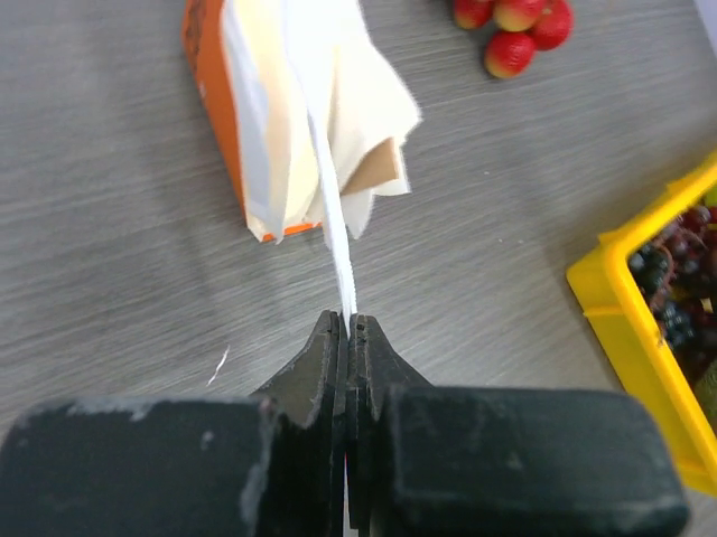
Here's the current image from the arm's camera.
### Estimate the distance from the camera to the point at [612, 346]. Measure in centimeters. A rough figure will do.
approximately 37 cm

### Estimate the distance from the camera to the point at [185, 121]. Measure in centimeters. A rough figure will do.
approximately 27 cm

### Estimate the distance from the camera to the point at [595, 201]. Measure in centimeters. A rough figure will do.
approximately 41 cm

